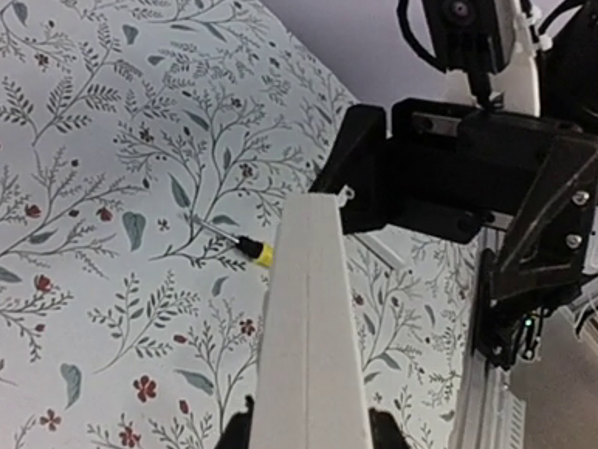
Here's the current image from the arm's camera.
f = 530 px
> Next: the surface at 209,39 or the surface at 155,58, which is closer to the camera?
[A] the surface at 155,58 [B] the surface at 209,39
A
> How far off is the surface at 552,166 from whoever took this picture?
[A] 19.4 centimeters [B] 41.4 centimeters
A
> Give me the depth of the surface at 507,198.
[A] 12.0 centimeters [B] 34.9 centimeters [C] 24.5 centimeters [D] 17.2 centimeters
C
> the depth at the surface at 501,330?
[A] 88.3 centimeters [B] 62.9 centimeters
B
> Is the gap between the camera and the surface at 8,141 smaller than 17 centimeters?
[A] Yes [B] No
B
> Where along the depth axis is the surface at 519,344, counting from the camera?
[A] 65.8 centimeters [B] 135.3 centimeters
A
